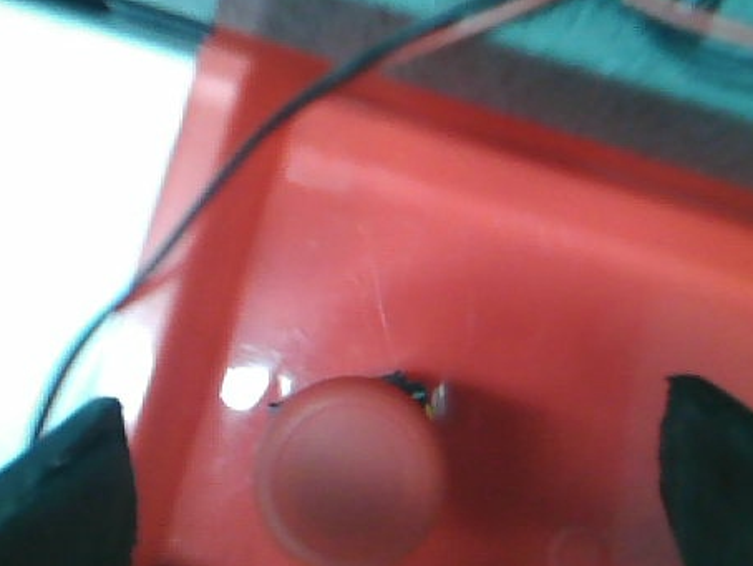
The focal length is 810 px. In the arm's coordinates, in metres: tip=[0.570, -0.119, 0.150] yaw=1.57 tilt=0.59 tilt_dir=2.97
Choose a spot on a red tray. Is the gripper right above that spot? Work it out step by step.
Red tray: at (433, 238)
Where the gripper would land: (384, 442)
Gap right in the image ~ 0.022 m
Gap up in the image ~ 0.056 m
Image right, in the arm's axes = (cos(yaw), sin(yaw)) = (cos(1.57), sin(1.57)) = (0.001, 1.000)
Image up, in the arm's axes = (-sin(yaw), cos(yaw)) = (-1.000, 0.001)
Move = gap right * image right + gap up * image up = 0.022 * (0.001, 1.000) + 0.056 * (-1.000, 0.001) = (-0.056, 0.022) m
New position = tip + move = (0.570, -0.119) + (-0.056, 0.022) = (0.514, -0.097) m
Length of the move = sqrt((-0.056)**2 + 0.022**2) = 0.060 m
Lined up (within 0.02 m)? 0.060 >= 0.02, so no
